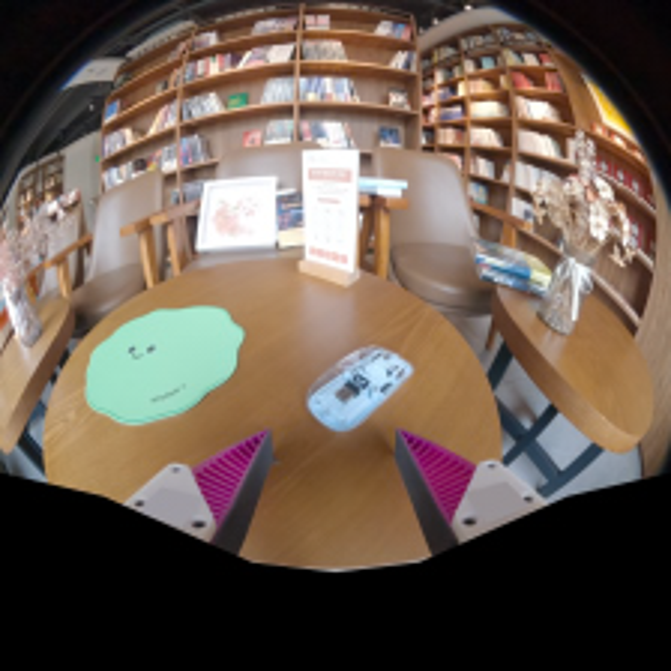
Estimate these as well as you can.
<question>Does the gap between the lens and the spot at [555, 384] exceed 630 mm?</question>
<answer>No</answer>
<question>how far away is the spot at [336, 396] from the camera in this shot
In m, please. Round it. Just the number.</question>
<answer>0.24</answer>
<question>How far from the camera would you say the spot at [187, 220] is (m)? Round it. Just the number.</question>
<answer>1.66</answer>
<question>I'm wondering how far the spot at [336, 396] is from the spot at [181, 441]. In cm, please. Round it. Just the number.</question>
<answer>15</answer>
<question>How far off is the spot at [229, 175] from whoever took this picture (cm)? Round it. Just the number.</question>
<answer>85</answer>
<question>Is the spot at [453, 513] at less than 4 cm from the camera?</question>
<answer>No</answer>
